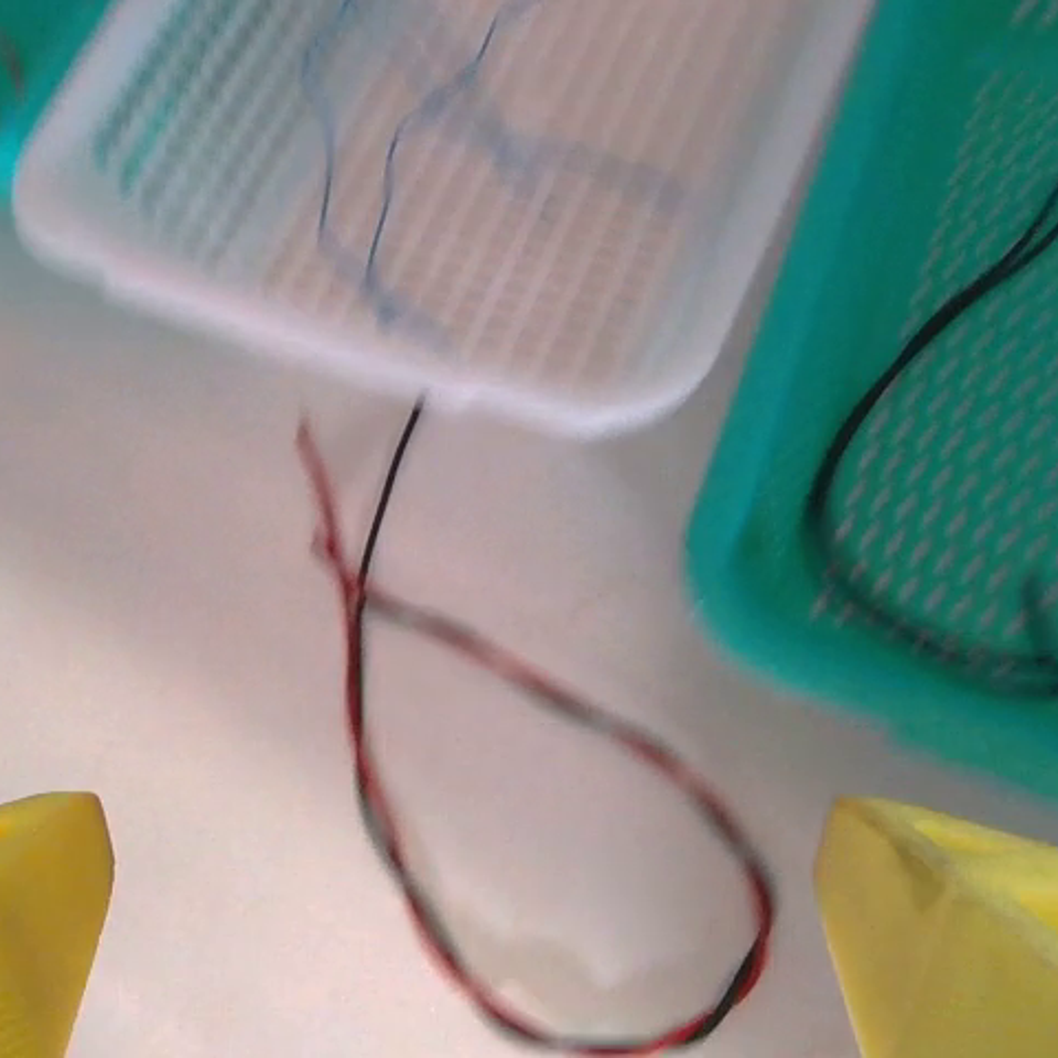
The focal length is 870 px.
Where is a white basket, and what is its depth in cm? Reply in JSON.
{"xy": [585, 164], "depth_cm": 39.0}
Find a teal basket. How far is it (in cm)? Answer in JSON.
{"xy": [1001, 472], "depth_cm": 31.7}
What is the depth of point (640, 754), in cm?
31.4
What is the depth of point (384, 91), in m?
0.424
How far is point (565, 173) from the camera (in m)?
0.390
